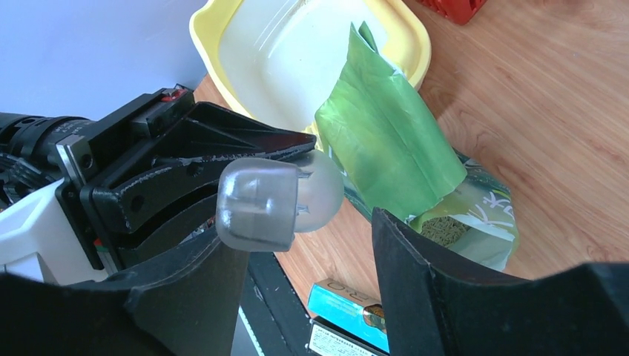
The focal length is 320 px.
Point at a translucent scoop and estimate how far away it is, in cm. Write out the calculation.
Location: (280, 196)
Opposite edges: (274, 161), (283, 250)
Span in the image = sqrt((283 - 274)^2 + (250 - 161)^2) = 89 px
Actual span ≈ 2.8 cm
Distance = focal length * actual span / span in the image = 320 * 2.8 / 89 = 10.1 cm
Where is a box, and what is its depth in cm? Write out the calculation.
Location: (348, 308)
Opposite edges: (345, 330), (363, 293)
Span in the image = sqrt((363 - 345)^2 + (330 - 293)^2) = 41 px
Actual span ≈ 5.5 cm
Distance = focal length * actual span / span in the image = 320 * 5.5 / 41 = 42.9 cm
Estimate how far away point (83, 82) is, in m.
0.66
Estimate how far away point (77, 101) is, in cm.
67.9
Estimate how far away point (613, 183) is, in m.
0.34
